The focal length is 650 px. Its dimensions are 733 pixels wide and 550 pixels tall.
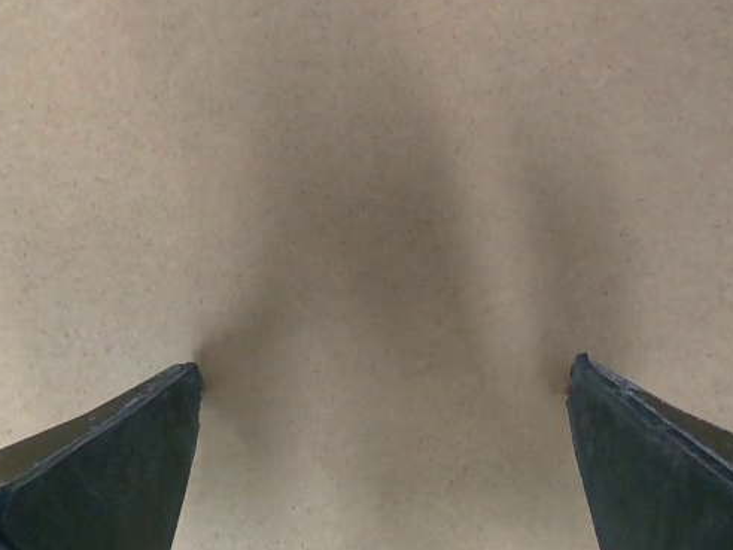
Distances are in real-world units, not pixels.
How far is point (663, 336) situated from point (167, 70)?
0.436 feet

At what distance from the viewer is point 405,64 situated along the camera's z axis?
0.15m

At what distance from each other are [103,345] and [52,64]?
66 mm

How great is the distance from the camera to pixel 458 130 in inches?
5.92

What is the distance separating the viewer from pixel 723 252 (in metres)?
0.15

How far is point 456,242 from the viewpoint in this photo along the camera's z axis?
0.500 feet

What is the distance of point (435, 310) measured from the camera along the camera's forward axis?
15.4 cm

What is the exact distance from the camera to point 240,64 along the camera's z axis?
15.1 centimetres

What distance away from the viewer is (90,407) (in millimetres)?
159

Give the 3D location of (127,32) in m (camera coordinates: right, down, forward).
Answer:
(-0.054, -0.055, 0.151)

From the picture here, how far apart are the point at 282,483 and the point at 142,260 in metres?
0.06

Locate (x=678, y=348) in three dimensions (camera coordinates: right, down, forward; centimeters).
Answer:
(7.6, 1.8, 15.3)

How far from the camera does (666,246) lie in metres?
0.15

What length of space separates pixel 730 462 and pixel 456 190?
0.283 feet

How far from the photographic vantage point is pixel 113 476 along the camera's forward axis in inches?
4.02

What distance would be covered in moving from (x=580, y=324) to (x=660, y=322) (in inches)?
0.77

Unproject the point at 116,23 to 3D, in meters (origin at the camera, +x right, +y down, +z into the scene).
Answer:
(-0.057, -0.057, 0.151)

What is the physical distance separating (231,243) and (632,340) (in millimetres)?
99
